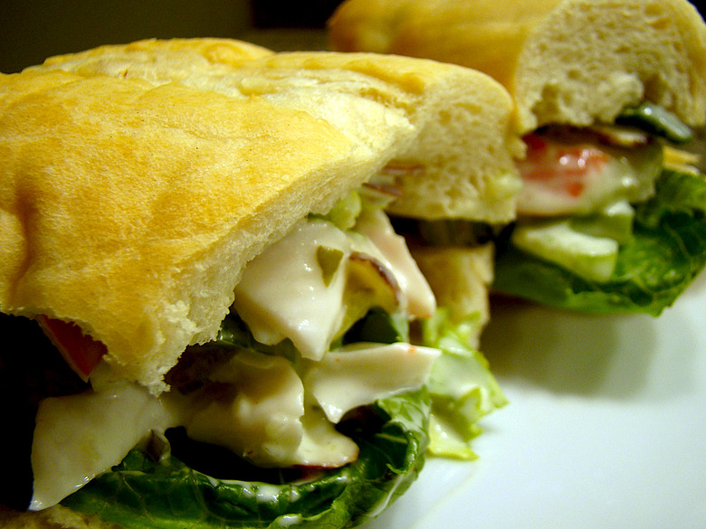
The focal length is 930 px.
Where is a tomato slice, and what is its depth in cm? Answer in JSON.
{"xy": [558, 175], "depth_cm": 23.0}
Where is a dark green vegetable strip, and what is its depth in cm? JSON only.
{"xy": [656, 122], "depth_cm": 23.3}
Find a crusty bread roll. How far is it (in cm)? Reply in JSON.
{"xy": [332, 80], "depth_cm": 19.0}
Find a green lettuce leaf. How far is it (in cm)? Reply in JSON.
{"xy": [458, 388], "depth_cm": 20.4}
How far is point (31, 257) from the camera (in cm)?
15.5
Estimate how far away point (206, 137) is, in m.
0.163
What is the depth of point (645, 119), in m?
0.233
